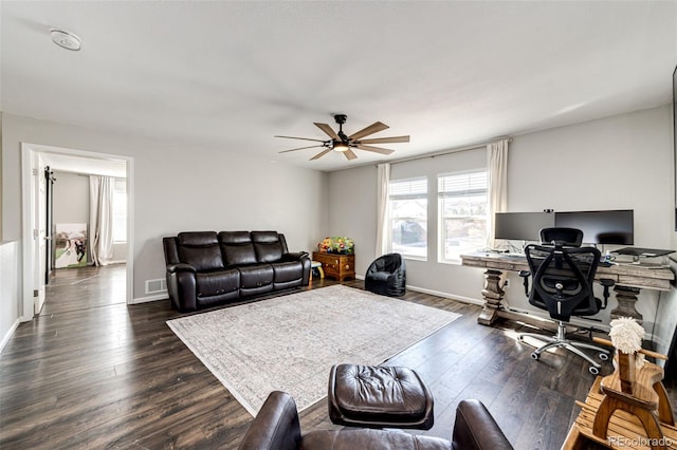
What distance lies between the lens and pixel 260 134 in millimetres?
4070

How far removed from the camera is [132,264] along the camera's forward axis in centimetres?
416

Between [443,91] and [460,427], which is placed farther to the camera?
[443,91]

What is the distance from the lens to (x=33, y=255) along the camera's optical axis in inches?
137

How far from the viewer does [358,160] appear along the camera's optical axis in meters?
5.61

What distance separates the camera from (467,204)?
179 inches

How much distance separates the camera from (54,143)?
11.7ft

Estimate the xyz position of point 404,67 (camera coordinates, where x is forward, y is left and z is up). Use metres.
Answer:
(2.23, -0.56, 1.33)

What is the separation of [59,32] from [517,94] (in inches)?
151

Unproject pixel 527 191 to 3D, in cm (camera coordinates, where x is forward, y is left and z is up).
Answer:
(384, -273, 48)

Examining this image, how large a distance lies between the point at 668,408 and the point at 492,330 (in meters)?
1.91

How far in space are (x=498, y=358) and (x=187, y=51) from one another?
12.6ft

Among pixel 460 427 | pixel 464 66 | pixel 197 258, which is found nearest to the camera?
pixel 460 427

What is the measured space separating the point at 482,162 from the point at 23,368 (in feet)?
19.4

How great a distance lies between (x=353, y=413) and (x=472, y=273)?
3.77 metres

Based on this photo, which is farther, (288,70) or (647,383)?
(288,70)

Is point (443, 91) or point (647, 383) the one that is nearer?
point (647, 383)

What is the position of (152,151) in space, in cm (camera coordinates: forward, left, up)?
(436, 305, 121)

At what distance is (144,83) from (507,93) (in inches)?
140

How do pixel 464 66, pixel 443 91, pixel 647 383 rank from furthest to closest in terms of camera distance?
pixel 443 91 > pixel 464 66 > pixel 647 383

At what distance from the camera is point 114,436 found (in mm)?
1604

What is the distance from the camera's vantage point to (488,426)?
94cm

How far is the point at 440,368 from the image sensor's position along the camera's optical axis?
243cm
